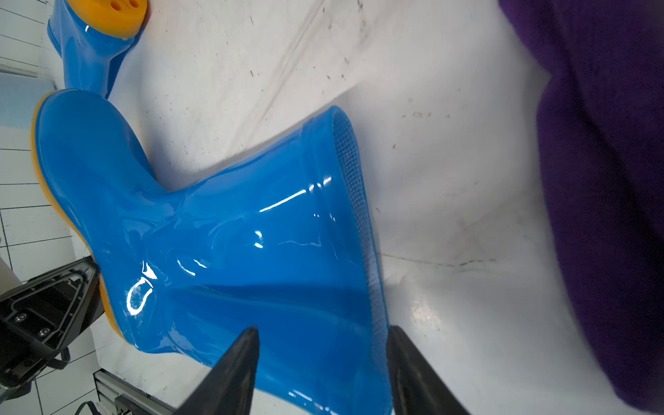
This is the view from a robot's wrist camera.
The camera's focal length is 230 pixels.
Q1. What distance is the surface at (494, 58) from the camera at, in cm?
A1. 9.0 cm

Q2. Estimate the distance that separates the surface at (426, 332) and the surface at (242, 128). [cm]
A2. 17.1 cm

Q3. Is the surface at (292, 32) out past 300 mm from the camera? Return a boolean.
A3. false

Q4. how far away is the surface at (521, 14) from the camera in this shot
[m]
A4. 0.081 m

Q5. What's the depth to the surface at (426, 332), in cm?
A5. 11.7 cm

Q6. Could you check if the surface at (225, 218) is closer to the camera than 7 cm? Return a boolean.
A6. false

